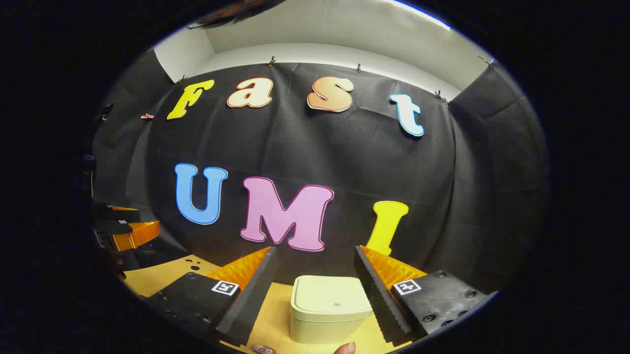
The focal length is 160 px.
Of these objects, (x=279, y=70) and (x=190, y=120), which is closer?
(x=190, y=120)

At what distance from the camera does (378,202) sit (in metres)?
0.576

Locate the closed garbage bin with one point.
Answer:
(329, 307)

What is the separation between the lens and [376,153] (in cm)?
58.1

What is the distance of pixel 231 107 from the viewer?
548 mm

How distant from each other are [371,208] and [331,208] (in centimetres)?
15.7

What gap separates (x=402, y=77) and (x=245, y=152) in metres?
1.013

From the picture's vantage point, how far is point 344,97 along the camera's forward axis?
23.45 inches

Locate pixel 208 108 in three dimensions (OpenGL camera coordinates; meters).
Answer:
(-0.492, 0.385, -0.529)

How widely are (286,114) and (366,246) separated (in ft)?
2.289

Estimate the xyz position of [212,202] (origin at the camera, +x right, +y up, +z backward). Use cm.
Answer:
(-43.0, -9.5, -56.2)

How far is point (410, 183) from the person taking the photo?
57.8 cm

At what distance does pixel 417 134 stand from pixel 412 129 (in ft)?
0.113

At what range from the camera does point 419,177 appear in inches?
22.76

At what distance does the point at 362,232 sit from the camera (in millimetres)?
585

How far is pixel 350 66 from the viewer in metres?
0.654
